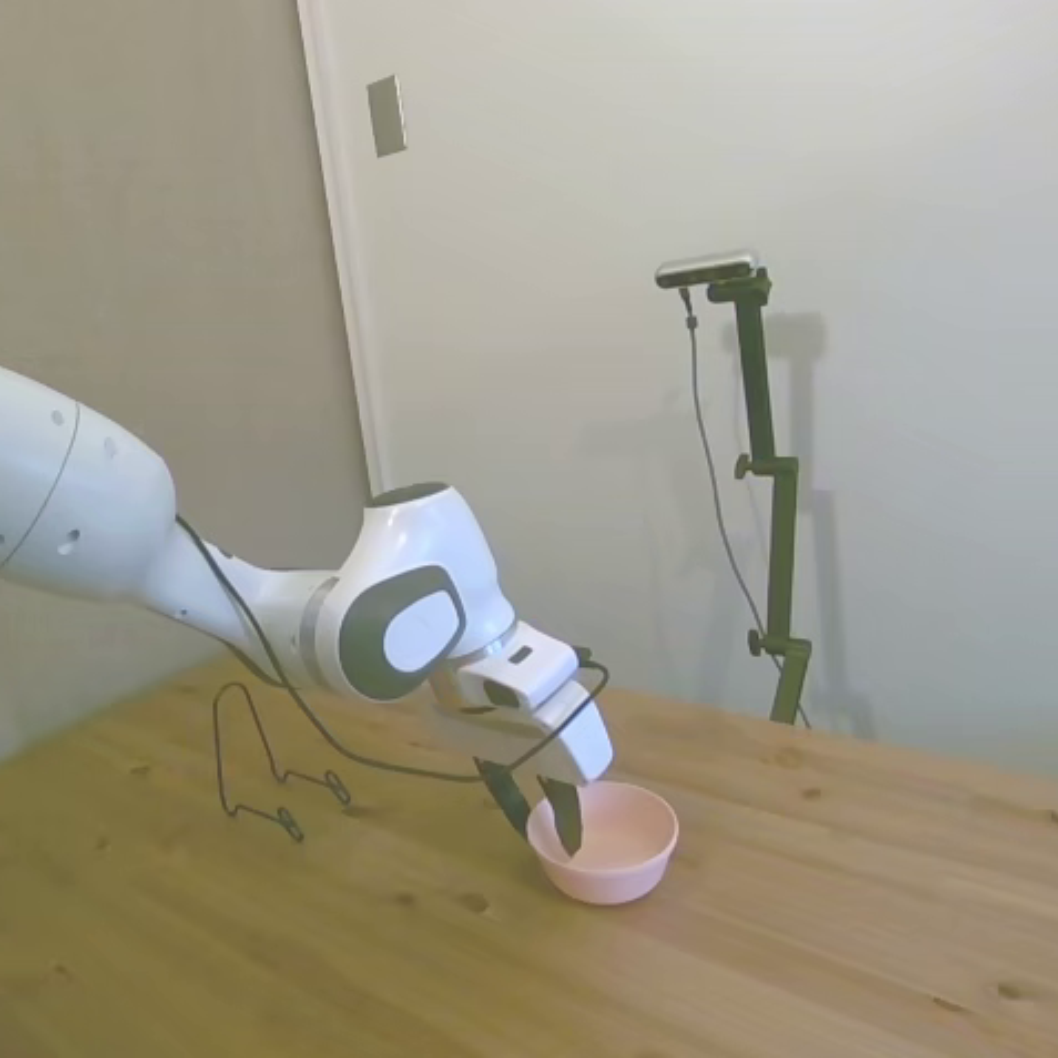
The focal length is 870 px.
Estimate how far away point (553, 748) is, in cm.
67.4
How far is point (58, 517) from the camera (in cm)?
45.5
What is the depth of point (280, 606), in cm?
66.0
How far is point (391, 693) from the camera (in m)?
0.61
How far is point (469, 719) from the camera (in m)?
0.75
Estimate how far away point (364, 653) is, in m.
0.59
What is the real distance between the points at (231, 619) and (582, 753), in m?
0.28
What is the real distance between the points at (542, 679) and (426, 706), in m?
0.17
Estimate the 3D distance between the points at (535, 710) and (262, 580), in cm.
23.2
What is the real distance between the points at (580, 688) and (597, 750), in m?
0.05
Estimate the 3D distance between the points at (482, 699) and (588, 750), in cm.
8.9
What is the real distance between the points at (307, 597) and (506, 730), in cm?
20.3
